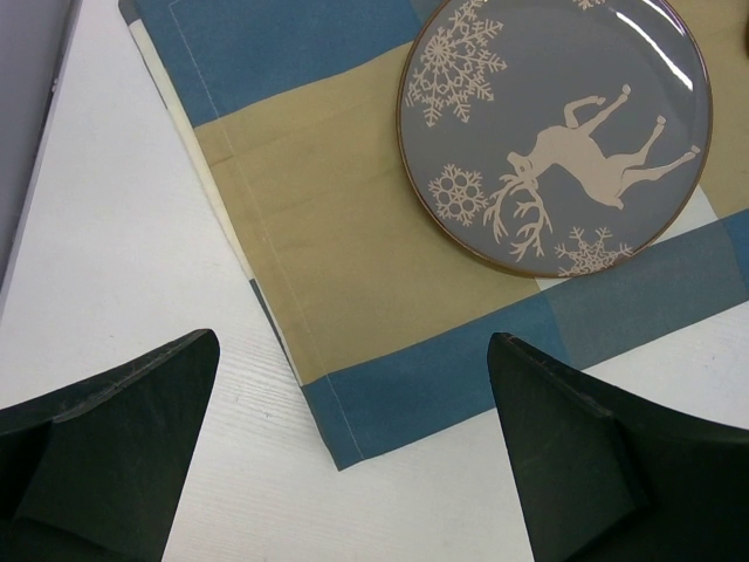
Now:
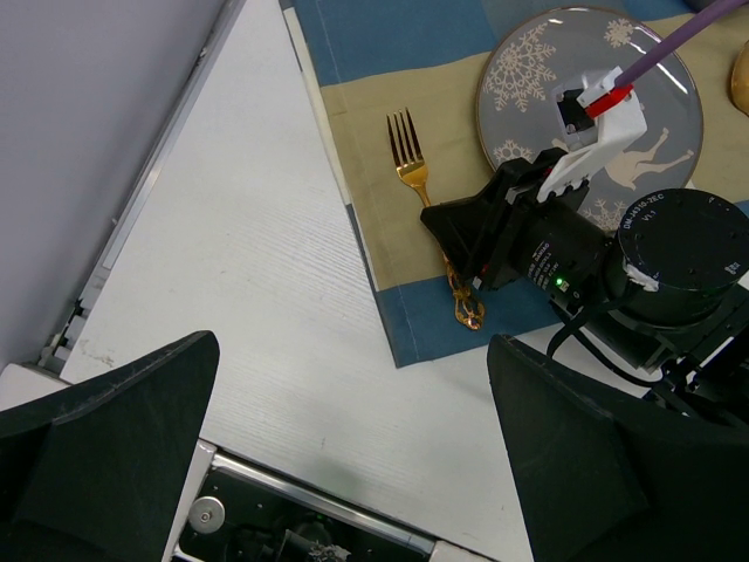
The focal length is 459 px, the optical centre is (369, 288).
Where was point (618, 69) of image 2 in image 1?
moved
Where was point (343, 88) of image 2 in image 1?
[223, 124]
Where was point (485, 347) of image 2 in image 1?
[444, 430]
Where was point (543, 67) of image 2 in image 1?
[487, 53]
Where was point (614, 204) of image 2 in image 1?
[596, 232]
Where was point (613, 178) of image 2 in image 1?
[592, 196]
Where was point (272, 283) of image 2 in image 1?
hidden
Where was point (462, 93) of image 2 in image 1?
[382, 106]
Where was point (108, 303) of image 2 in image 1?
out of view
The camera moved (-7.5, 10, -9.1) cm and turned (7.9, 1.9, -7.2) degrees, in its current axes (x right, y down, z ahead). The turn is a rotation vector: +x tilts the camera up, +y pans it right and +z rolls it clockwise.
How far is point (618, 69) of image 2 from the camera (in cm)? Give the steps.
In image 1: it moved, so can't triangulate
Depth ≈ 23.6 cm
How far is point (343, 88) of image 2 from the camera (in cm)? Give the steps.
In image 1: (223, 124)
Lens distortion: small
With the camera's turn undone = (223, 124) rotated by (-7.9, -1.9, 7.2) degrees = (230, 174)
Disparity in x = 230 - 343 = -113 px
Pixels from centre = 230 - 369 = -139 px
Depth = (focal length * move right - pixels from centre * move ahead) / disparity = (459 * (-7.5) - (-139) * (-9.1)) / (-113) = (-3442.5 - 1264.9) / (-113) = -4707.4 / (-113) = 41.7 cm
